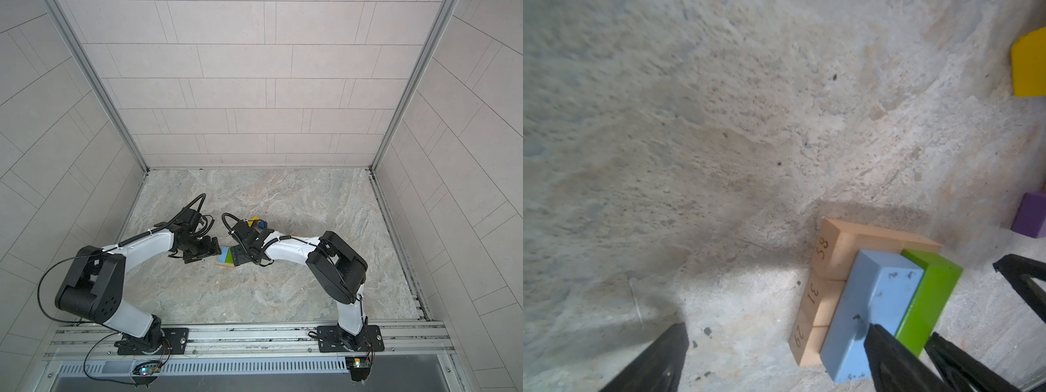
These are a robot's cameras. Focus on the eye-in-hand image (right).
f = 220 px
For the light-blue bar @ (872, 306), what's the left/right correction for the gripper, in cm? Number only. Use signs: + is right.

+4.3

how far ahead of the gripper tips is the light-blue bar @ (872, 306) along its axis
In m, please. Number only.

0.006

